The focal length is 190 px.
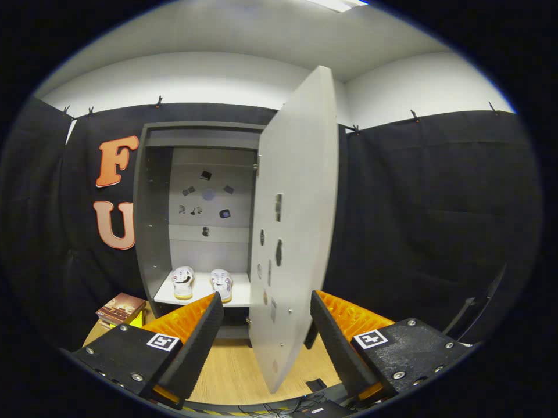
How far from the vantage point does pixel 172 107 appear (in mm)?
739

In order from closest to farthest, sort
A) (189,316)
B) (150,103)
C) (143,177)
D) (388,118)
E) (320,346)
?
(189,316), (143,177), (320,346), (150,103), (388,118)

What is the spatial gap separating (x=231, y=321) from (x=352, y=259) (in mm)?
798

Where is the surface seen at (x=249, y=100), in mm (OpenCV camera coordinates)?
(-187, -841, 1078)

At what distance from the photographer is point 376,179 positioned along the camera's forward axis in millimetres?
953

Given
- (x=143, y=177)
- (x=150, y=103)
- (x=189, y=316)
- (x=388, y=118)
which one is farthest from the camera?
(x=388, y=118)

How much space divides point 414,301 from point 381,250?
1.216ft

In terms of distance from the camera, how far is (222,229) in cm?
72.7

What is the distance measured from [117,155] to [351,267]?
1479 mm

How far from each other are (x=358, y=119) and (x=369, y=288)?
1453mm

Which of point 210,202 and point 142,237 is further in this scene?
point 210,202

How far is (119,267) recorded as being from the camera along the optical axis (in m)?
0.67

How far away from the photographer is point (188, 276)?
0.54 m

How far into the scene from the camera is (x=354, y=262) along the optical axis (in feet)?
3.43

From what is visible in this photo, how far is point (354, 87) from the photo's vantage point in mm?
1364

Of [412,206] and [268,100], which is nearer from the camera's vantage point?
[412,206]

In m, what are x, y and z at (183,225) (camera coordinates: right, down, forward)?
(-0.373, 0.072, 0.682)

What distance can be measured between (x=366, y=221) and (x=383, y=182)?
272 millimetres

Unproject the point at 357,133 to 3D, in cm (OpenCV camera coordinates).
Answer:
(51.1, -56.6, 107.5)

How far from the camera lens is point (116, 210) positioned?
25.64 inches

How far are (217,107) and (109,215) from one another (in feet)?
2.70

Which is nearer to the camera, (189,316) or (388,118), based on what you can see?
(189,316)

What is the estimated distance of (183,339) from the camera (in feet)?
0.23
